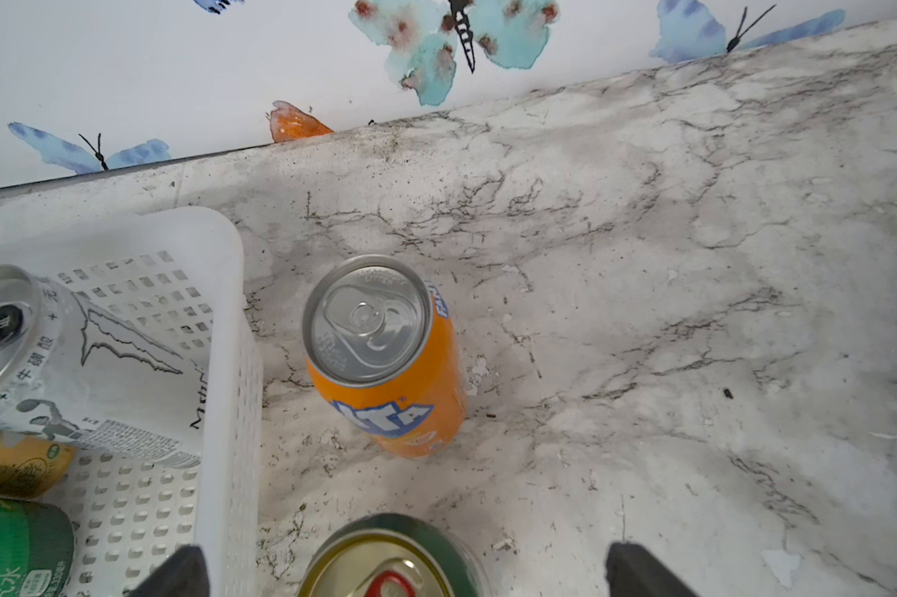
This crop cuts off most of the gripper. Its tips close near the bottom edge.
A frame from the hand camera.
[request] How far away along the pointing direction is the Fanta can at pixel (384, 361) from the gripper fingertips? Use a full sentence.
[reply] The approach-axis offset between the TCP and the Fanta can at pixel (384, 361) is 8.7 centimeters.
